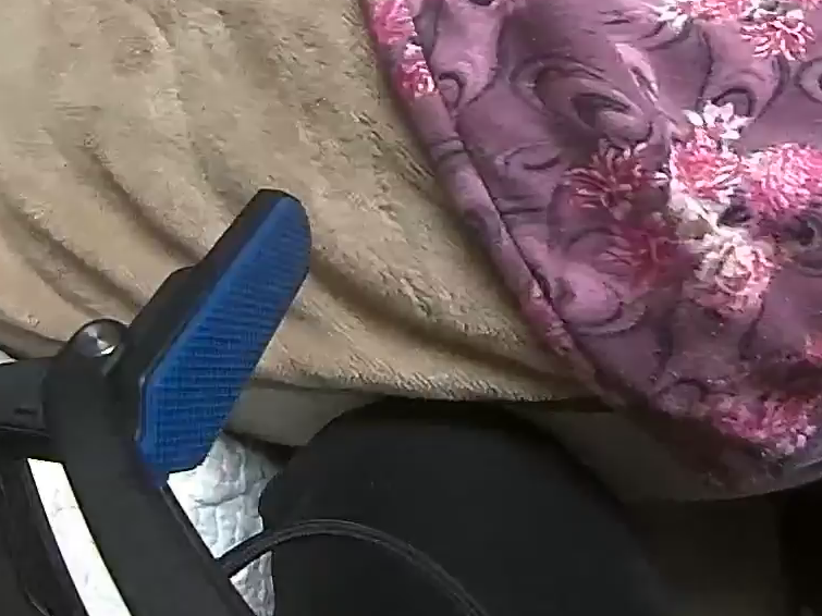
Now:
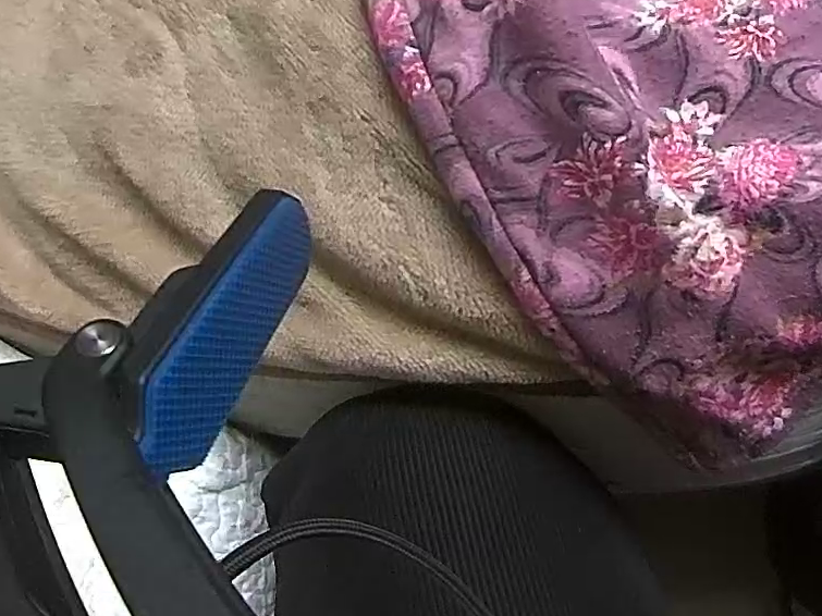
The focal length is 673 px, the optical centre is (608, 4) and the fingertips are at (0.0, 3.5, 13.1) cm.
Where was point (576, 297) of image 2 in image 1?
[592, 315]
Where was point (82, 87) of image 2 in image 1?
[69, 86]
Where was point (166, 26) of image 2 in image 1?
[154, 21]
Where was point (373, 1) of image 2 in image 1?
out of view
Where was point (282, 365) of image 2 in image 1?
[278, 379]
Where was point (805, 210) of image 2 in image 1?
out of view
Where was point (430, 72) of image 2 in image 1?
[433, 72]
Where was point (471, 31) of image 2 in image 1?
[478, 26]
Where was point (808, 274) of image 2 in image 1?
out of view
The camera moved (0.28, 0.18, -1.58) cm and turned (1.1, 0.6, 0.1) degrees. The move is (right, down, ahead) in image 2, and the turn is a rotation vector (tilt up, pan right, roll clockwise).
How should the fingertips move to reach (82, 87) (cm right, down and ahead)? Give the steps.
Match in image 1: (69, 86)
Lens distortion: too large to triangulate
Estimated depth ≈ 20.8 cm
Right of the camera ≈ -21.2 cm
Down from the camera ≈ 3.4 cm
Offset = (right, down, depth) - fingertips = (-21.2, 3.4, 20.8) - (0.0, 3.5, 13.1) = (-21.2, -0.1, 7.7) cm
If I closed now, would that point be between the fingertips? no
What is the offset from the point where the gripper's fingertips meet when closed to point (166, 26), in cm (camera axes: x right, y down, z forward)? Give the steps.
Match in image 1: (154, 21)
Lens distortion: too large to triangulate
Estimated depth ≈ 22.4 cm
Right of the camera ≈ -17.5 cm
Down from the camera ≈ 0.9 cm
Offset = (right, down, depth) - fingertips = (-17.5, 0.9, 22.4) - (0.0, 3.5, 13.1) = (-17.5, -2.6, 9.3) cm
If I closed now, would that point be between the fingertips? no
